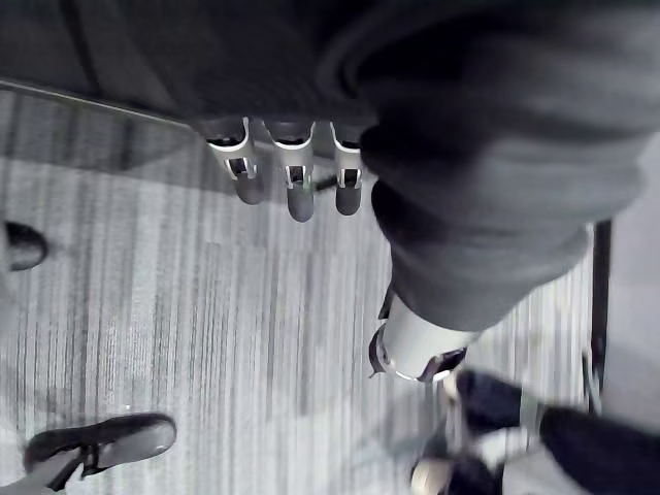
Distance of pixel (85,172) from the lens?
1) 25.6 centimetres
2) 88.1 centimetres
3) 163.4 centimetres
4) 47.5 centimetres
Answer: 4
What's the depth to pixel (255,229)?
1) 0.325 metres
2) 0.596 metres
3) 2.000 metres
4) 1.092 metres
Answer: 2
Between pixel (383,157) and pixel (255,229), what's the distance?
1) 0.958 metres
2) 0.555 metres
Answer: 2
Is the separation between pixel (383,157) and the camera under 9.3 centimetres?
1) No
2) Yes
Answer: 2
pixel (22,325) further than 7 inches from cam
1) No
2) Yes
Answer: 2
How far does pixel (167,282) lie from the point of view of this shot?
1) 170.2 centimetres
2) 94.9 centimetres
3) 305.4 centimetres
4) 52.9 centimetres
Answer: 4
